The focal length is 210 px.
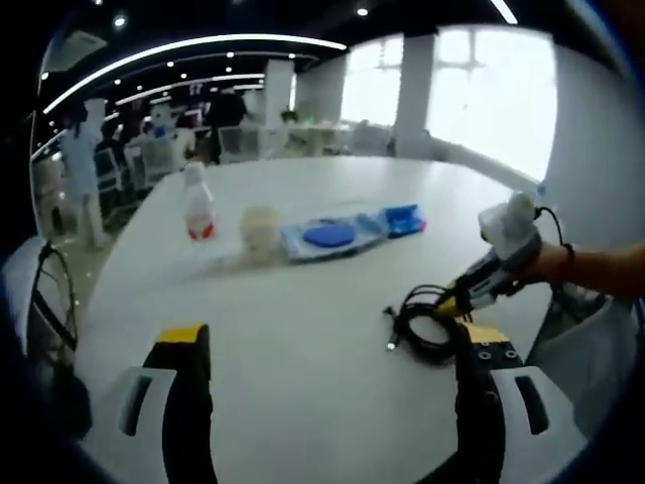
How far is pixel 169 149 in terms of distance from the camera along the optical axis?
1575 mm

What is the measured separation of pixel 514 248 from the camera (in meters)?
0.173

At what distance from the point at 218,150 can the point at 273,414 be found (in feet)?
7.555

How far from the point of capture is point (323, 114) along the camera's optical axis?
4527 millimetres

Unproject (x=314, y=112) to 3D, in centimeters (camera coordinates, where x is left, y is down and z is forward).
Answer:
(41.3, -313.6, 477.0)

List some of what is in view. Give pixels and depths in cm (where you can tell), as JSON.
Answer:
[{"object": "cable", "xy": [418, 325]}, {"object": "plastic bottle", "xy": [199, 207], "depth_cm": 26.4}, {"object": "paper cup", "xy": [260, 233], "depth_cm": 31.3}, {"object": "small blue box", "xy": [403, 218], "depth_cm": 50.1}, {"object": "blue disc", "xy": [329, 236], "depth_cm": 41.7}]

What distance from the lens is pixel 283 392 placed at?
17.6 centimetres

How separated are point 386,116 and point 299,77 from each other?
4.011m

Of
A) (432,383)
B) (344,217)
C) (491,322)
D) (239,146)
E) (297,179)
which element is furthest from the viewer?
(239,146)

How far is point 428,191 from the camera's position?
791 millimetres

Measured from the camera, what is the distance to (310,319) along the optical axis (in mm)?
265

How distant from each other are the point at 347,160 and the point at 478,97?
6.716ft

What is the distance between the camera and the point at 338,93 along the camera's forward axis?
12.731 ft

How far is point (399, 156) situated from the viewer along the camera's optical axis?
1.424 meters

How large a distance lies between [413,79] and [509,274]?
3256 millimetres

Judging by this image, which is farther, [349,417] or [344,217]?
[344,217]

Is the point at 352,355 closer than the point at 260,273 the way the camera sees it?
Yes

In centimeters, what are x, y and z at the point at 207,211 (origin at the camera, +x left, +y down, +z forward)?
(18.1, -3.7, 27.4)
